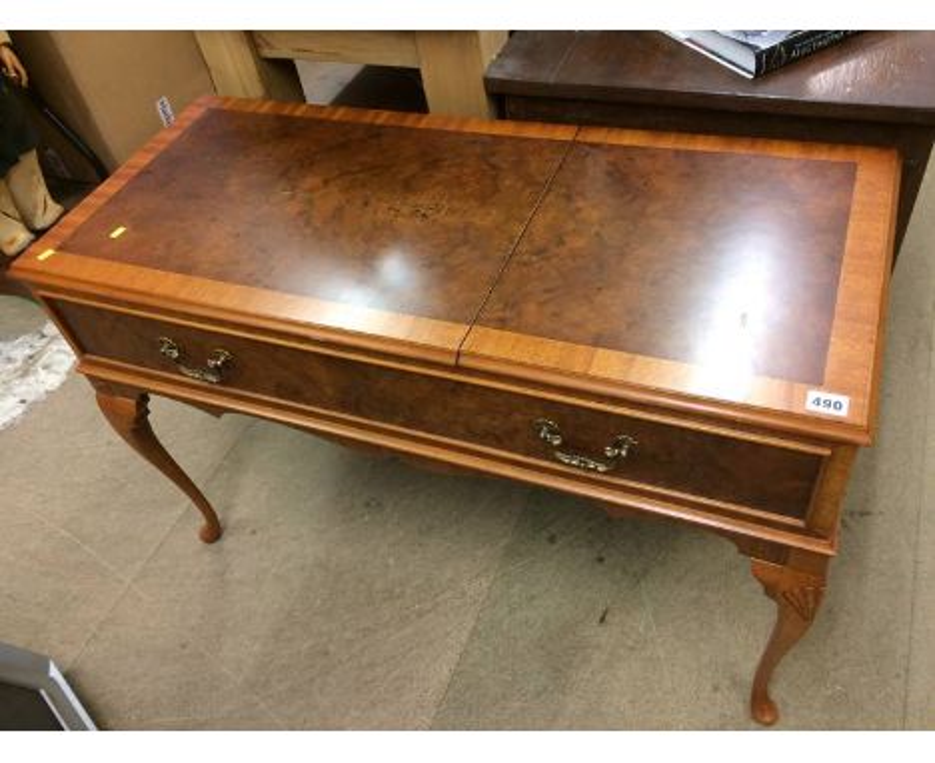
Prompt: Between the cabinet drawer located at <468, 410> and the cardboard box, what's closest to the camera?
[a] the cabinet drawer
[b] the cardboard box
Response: a

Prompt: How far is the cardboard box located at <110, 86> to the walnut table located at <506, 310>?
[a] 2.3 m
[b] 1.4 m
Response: b

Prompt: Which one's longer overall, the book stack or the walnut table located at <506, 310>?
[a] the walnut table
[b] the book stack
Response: a

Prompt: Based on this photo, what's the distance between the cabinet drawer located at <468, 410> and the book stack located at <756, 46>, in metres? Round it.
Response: 0.6 m

